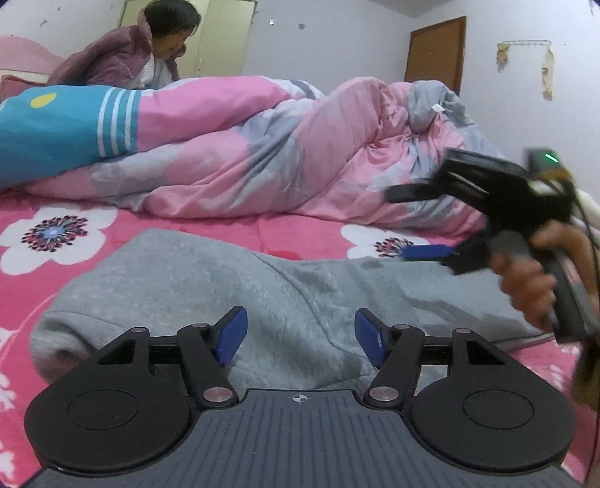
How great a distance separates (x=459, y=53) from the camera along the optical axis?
1620 millimetres

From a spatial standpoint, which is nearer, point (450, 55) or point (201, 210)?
point (201, 210)

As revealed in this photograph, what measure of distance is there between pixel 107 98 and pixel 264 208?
381mm

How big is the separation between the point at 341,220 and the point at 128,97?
1.605 feet

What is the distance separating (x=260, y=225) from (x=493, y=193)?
1.214 ft

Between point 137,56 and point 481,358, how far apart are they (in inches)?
41.65

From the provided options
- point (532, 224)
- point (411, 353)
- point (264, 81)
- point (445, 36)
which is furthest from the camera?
point (445, 36)

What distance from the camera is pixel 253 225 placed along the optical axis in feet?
1.550

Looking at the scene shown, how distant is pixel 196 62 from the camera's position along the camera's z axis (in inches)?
64.39

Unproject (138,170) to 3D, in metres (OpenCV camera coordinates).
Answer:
(-0.276, -0.132, 0.411)

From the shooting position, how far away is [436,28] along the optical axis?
5.890 ft

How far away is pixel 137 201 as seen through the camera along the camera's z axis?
1.401 feet

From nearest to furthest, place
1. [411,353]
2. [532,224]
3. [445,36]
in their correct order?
[411,353], [532,224], [445,36]

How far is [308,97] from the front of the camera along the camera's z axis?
2.280 feet

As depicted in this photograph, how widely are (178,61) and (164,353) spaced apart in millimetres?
2204

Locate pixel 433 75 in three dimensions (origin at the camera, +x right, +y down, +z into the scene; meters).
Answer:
(1.197, -1.552, 1.985)

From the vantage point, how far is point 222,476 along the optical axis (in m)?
0.038

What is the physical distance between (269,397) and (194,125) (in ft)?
1.726

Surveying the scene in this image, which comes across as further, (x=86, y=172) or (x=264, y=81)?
(x=264, y=81)

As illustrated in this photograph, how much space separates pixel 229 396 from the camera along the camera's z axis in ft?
0.205

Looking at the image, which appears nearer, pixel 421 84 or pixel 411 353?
pixel 411 353

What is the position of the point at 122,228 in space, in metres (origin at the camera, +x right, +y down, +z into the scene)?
(-0.284, -0.032, 0.386)

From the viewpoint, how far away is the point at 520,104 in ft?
3.969
